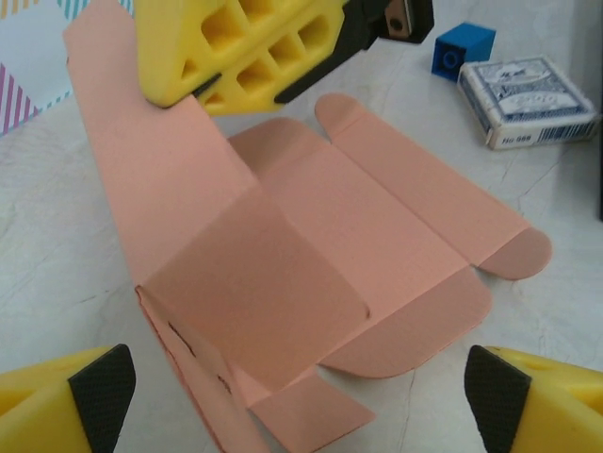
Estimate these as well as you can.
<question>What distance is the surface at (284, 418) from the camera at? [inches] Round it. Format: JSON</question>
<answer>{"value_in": 7}</answer>
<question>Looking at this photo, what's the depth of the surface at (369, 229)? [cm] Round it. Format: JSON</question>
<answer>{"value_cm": 23}</answer>
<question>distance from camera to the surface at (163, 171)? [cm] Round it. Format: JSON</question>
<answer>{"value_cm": 9}</answer>
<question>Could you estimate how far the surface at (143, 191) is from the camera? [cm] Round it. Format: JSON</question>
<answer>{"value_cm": 10}</answer>
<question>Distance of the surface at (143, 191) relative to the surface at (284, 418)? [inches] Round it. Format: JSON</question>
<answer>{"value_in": 5}</answer>
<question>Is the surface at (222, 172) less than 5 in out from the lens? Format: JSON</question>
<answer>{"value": true}</answer>
